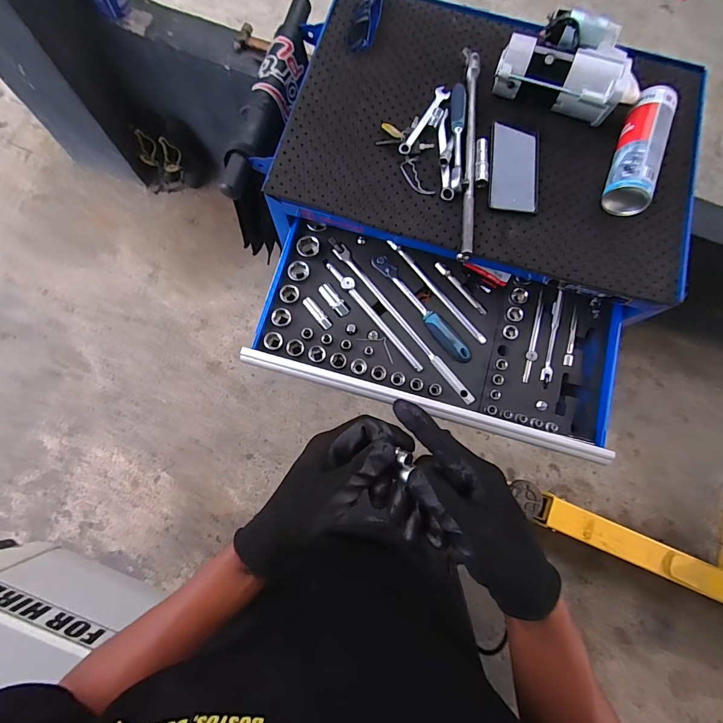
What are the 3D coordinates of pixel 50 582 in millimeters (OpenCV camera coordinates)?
(-620, 441, 773)

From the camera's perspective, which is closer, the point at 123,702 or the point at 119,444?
the point at 123,702

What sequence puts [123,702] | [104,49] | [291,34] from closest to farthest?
1. [123,702]
2. [291,34]
3. [104,49]

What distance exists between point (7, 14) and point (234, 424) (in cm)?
139.4

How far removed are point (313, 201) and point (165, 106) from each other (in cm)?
131.8

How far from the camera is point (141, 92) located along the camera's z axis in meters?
1.43

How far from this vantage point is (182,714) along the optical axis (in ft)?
0.76

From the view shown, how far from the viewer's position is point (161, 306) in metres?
1.57

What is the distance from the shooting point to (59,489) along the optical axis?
1403 mm

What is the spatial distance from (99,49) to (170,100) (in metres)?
0.23

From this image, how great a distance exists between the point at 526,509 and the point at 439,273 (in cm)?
94.9

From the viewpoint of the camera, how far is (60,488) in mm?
1404

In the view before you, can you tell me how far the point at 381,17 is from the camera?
695mm

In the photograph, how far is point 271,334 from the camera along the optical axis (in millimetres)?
651

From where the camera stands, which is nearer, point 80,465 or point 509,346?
point 509,346

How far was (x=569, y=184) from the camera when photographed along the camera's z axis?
0.64 meters

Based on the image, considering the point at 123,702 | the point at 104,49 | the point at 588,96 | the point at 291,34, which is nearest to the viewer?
the point at 123,702

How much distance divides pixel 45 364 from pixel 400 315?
1544mm

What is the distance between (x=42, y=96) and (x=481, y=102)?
162.8cm

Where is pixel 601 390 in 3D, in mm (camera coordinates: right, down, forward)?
(404, 48, 651)

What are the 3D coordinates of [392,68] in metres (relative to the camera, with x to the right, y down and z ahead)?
(0.055, -0.514, 0.679)

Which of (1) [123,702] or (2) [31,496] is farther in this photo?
(2) [31,496]

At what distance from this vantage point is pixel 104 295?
62.35 inches
